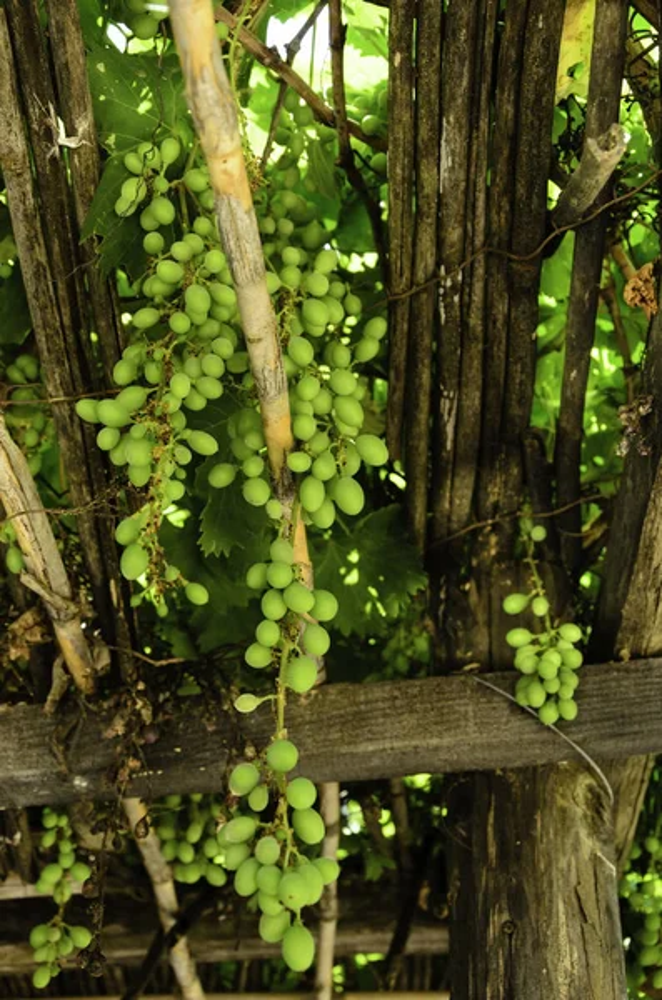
the grape bunch at (544, 650) to the grape leaf at (369, 570) straight line - 14.7 centimeters
the thin branch at (591, 175) to the hanging grape cluster at (317, 462) straight line - 23.3 centimeters
pixel (504, 227) to pixel (507, 312) straight line - 5.9 centimeters
